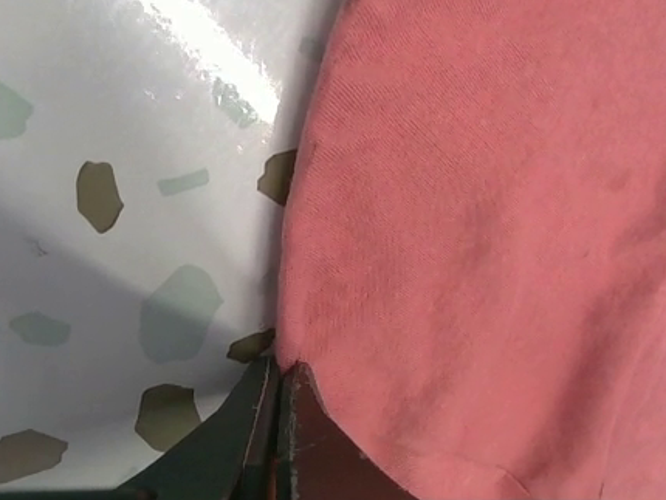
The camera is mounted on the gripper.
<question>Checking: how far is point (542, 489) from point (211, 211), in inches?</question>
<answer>6.7 in</answer>
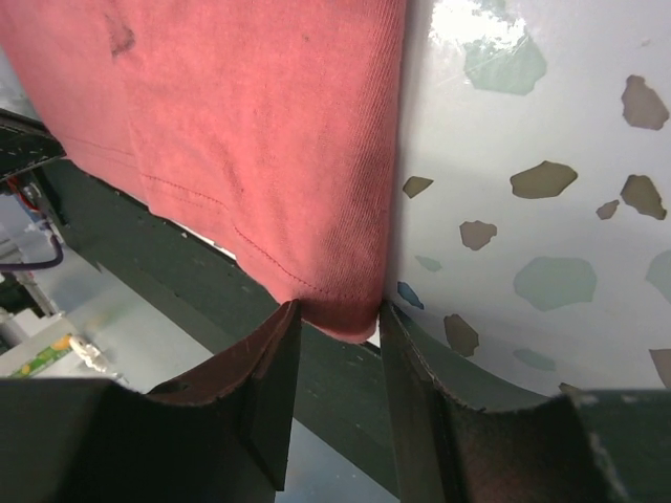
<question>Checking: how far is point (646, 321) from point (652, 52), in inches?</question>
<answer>2.2 in</answer>
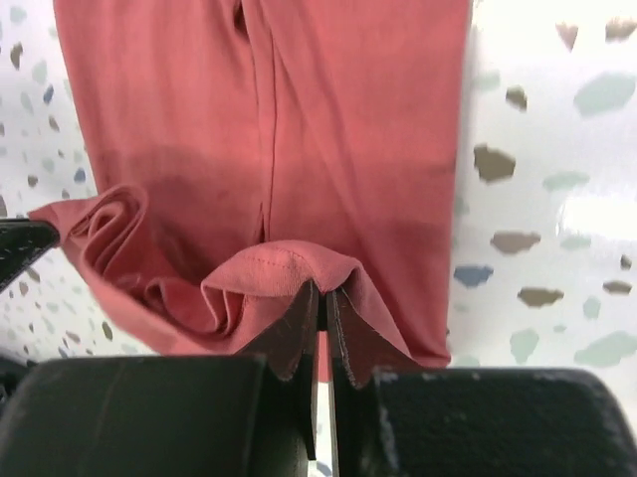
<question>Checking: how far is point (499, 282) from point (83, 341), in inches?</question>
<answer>15.2 in</answer>
